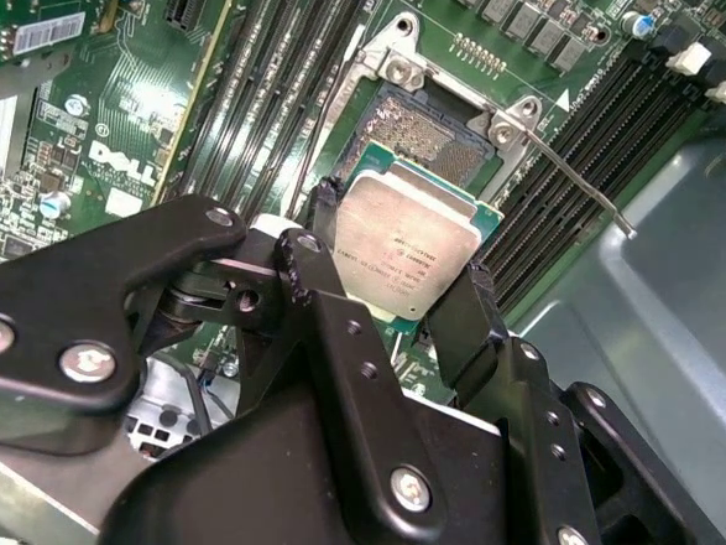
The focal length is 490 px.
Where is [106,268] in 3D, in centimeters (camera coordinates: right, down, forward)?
(-4.1, -0.1, 7.7)

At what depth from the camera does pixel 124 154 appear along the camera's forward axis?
0.193 metres

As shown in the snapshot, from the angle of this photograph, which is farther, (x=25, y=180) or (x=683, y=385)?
(x=25, y=180)

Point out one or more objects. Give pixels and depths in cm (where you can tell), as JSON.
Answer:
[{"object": "thin wire lever", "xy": [578, 180]}, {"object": "cpu", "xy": [412, 232], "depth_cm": 14.4}]

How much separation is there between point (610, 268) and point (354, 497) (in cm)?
18.1

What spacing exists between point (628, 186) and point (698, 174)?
0.024 m

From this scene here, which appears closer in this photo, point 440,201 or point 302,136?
point 440,201

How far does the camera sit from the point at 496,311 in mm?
137

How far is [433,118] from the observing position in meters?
0.183

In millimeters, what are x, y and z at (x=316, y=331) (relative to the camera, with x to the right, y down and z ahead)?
(-8, 10, 84)

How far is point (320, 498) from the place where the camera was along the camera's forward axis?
6.2 centimetres

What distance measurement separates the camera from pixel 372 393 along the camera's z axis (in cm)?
7.5

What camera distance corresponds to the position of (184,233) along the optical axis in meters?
0.095

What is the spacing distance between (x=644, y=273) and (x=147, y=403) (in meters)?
0.269

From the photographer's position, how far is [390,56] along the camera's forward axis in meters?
0.170

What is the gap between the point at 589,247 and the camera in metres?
0.219

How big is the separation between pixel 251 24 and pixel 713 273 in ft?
0.587
